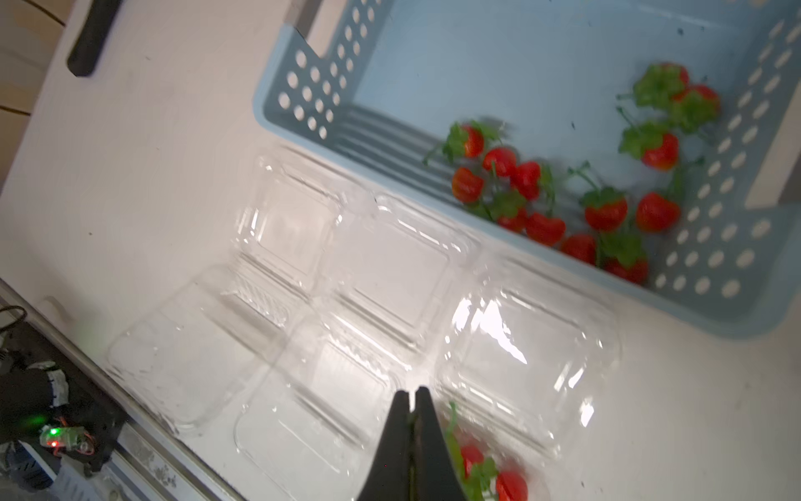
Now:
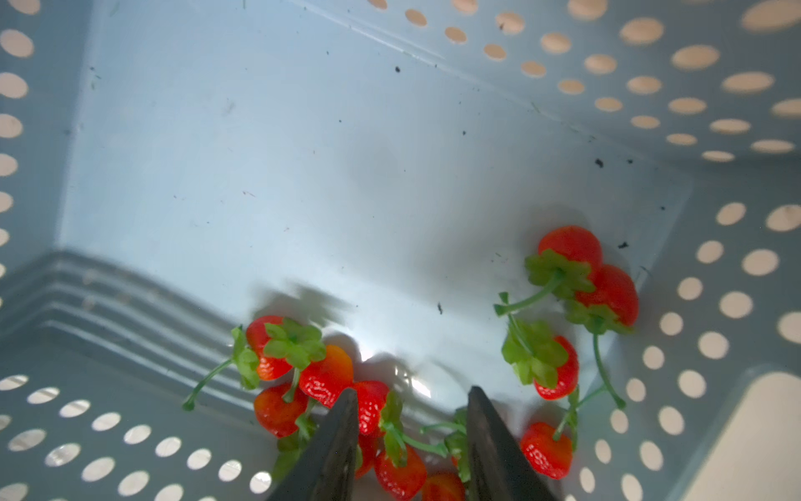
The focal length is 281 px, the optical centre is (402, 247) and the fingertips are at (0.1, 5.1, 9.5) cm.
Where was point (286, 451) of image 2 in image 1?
[470, 209]
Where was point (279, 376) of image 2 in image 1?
[474, 155]
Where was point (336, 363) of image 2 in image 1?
[507, 154]
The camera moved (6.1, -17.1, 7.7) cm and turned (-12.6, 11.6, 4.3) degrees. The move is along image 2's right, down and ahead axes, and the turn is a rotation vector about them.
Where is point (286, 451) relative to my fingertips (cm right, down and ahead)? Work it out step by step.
In image 1: (470, 209)
Lens distortion: small
Corrected for the turn = (470, 209) rotated by (12.6, -11.6, -4.3) degrees = (408, 142)
Disparity in y = 142 - 451 = -309 px
Pixels from centre = 142 - 247 = -105 px
Depth = (focal length * move down - pixels from centre * move ahead) / disparity = (281 * (-17.1) - (-105) * 7.7) / (-309) = (-4805.1 - (-808.5)) / (-309) = -3996.6 / (-309) = 12.9 cm
Right of the camera ~ -5.4 cm
Down from the camera ~ 8.7 cm
Offset = (right, down, depth) - fingertips = (-5.4, 8.7, 12.9) - (0.1, 5.1, 9.5) = (-5.5, 3.6, 3.4) cm
Is that point where the fingertips would close? no
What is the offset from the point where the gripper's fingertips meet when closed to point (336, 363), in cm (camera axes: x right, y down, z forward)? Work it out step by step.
In image 1: (507, 154)
Lens distortion: small
Corrected for the turn = (507, 154) rotated by (12.6, -11.6, -4.3) degrees = (443, 80)
Disparity in y = 80 - 363 = -283 px
Pixels from centre = 80 - 247 = -167 px
Depth = (focal length * move down - pixels from centre * move ahead) / disparity = (281 * (-17.1) - (-167) * 7.7) / (-283) = (-4805.1 - (-1285.9)) / (-283) = -3519.2 / (-283) = 12.4 cm
Right of the camera ~ -2.9 cm
Down from the camera ~ 4.8 cm
Offset = (right, down, depth) - fingertips = (-2.9, 4.8, 12.4) - (0.1, 5.1, 9.5) = (-3.0, -0.3, 2.9) cm
Is that point where the fingertips would close? no
